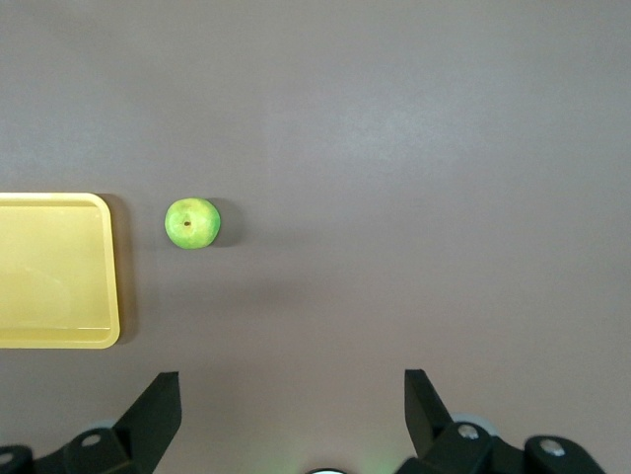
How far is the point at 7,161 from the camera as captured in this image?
2.051 feet

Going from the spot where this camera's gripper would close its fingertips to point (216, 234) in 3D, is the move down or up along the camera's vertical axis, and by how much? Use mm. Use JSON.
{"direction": "up", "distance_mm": 66}

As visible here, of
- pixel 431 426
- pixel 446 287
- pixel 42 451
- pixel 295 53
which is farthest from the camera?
pixel 42 451

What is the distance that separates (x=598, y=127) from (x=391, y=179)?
1.103 feet

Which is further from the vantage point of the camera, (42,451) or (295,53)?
(42,451)

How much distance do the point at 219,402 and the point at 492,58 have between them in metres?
0.74

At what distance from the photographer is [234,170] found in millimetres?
622

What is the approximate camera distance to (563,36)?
57.8cm

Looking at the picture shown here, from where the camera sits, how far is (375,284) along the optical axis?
0.65 meters

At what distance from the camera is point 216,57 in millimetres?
594

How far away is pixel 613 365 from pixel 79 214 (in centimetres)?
95.6

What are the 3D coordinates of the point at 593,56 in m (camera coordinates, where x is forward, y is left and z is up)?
(0.583, -0.424, 0.280)

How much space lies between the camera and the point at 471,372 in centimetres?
67.1

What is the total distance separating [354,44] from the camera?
58.7 centimetres

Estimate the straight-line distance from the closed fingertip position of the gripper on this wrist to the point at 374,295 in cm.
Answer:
50.0

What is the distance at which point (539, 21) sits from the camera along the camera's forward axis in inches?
22.66

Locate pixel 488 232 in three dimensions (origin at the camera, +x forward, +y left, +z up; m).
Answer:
(0.630, -0.283, 0.010)

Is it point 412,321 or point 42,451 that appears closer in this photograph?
point 412,321

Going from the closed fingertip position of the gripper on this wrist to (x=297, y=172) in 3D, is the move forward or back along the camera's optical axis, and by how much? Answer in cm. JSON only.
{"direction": "forward", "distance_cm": 45.6}

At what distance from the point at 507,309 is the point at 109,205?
0.70 metres

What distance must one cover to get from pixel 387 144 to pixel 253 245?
0.899 feet

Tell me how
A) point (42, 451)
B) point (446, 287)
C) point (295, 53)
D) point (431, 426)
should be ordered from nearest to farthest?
point (431, 426), point (295, 53), point (446, 287), point (42, 451)

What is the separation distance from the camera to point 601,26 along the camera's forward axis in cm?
57.5

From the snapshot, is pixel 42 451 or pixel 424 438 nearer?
pixel 424 438

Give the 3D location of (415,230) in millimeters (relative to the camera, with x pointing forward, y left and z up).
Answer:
(632, -162, 13)

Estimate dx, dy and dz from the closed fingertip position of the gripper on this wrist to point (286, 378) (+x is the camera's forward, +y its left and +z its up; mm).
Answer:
(515, 45, -190)

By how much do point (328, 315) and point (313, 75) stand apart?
39.3 cm
